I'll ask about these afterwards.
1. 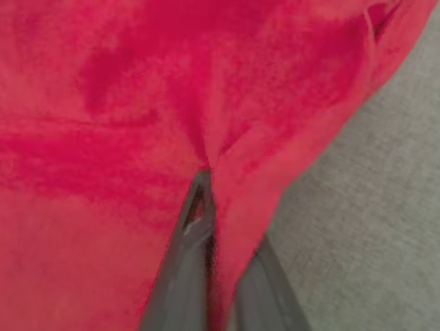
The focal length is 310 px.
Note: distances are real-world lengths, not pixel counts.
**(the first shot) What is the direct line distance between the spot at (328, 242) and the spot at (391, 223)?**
~27 millimeters

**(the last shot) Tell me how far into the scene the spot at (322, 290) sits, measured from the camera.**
~128 millimeters

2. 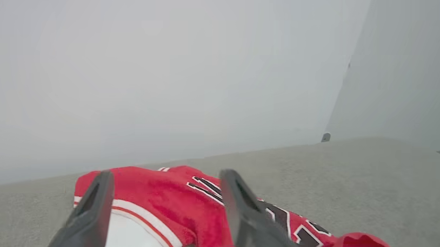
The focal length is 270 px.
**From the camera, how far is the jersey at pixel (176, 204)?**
~282 millimeters

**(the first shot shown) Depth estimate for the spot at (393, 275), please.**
~126 millimeters

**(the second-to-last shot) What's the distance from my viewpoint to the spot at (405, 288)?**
~124 millimeters

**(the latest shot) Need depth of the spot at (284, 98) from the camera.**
~713 millimeters

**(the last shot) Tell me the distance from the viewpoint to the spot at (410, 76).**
~1005 millimeters

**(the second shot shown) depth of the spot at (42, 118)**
~447 millimeters

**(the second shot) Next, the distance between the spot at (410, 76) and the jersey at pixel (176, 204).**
~1018 millimeters

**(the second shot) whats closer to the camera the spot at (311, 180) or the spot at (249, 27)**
the spot at (311, 180)

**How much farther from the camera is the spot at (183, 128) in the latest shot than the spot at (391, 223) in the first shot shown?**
474 millimeters

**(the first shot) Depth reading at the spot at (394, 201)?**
~132 millimeters

